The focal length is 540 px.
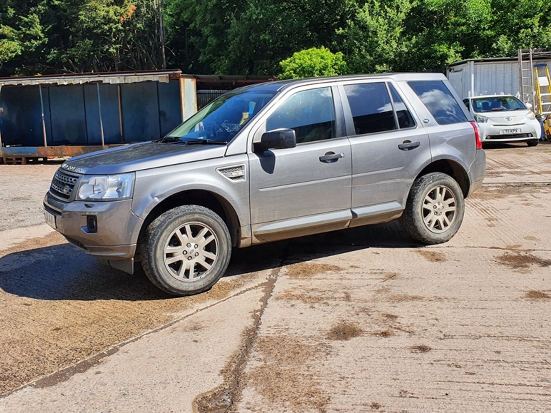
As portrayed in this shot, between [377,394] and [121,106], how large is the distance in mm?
16692

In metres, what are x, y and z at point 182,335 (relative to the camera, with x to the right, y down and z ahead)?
(-0.70, 0.97, 4.09)

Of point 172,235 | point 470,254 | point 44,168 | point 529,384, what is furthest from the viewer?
point 44,168

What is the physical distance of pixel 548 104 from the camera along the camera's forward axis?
19.8 meters

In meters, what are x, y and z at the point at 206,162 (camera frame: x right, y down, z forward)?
(-0.63, -0.41, 4.92)

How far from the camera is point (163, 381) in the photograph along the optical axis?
11.2ft

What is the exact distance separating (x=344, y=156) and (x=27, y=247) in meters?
4.25

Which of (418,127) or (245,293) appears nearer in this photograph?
(245,293)

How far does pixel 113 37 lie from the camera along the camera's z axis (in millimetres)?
38971

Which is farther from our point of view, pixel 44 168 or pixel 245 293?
pixel 44 168

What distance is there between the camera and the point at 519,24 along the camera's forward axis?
78.0ft

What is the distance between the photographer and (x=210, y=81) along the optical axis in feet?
70.0

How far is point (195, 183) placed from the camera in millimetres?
4792

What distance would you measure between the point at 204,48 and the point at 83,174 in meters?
30.6

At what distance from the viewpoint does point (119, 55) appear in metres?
40.5

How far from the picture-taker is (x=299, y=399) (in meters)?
3.19

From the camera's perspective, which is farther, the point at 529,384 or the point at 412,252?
the point at 412,252

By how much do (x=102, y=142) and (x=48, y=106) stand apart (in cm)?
239

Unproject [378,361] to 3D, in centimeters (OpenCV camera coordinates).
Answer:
(66, 100, 359)

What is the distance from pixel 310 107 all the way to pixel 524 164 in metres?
9.35

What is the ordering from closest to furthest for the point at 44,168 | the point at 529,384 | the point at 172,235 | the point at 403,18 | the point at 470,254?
1. the point at 529,384
2. the point at 172,235
3. the point at 470,254
4. the point at 44,168
5. the point at 403,18

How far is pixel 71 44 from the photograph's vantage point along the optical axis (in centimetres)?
3931

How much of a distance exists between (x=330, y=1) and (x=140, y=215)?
23.2m
